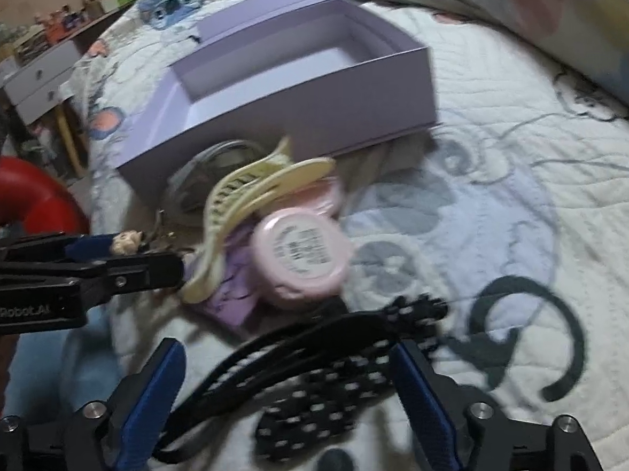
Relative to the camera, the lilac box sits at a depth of 173mm.
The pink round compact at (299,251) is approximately 47mm in width.
